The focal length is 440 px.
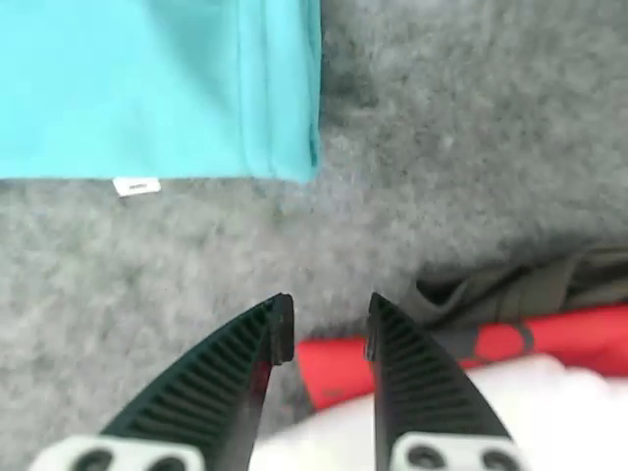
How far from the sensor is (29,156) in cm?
12.7

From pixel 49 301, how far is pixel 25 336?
2.2 cm

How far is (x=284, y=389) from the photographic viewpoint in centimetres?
19.3

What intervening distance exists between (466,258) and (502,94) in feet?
0.194

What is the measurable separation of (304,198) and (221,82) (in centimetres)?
5.6

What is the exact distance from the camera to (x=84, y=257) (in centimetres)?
16.8

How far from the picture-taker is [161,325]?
180 millimetres

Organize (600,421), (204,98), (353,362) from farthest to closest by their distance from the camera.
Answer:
(353,362) > (600,421) > (204,98)

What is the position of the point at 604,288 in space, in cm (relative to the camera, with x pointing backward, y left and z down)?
(-14.2, -9.0, 1.7)

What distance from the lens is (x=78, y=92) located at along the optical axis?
0.116 meters

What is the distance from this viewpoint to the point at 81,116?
11.8cm

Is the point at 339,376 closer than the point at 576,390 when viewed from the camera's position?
No

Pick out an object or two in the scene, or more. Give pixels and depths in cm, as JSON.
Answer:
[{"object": "red shirt", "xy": [530, 343], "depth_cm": 14.3}, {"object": "dark shirt", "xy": [520, 289], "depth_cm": 14.9}]

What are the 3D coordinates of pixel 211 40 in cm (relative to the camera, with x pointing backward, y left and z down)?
(-11.1, 2.8, -4.9)

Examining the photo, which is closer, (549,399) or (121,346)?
(549,399)

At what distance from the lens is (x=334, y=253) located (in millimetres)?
166

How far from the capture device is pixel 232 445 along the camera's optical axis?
83mm

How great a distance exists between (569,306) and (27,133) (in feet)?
0.561
